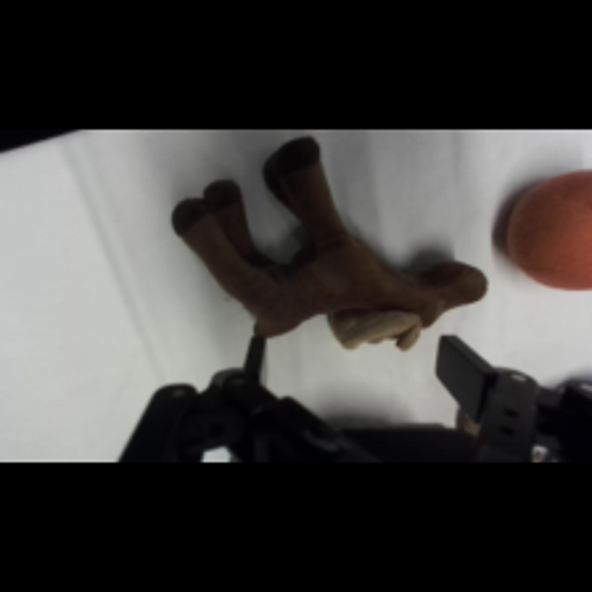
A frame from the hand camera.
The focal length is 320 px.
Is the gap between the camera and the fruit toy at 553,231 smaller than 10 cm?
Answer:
Nope
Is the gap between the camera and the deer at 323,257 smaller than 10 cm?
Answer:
Nope
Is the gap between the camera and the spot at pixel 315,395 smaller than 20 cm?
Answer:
Nope
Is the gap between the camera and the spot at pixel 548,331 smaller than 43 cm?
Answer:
Yep
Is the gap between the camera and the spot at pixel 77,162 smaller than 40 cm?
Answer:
Yep
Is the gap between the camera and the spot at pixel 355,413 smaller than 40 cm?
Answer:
Yep
